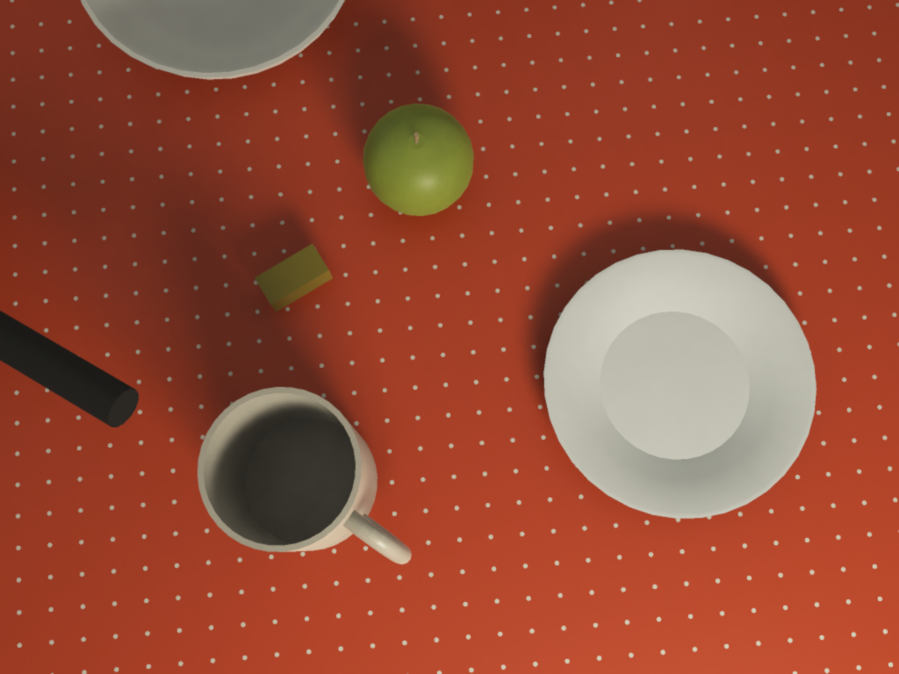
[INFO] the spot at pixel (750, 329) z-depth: 64.5 cm
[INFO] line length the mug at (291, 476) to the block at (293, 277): 11.9 cm
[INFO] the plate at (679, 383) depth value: 64.4 cm
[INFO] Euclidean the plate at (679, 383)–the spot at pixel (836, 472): 10.7 cm
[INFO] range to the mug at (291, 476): 63.4 cm
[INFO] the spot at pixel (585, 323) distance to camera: 64.2 cm
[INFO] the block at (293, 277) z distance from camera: 64.1 cm
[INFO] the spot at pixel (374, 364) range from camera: 65.1 cm
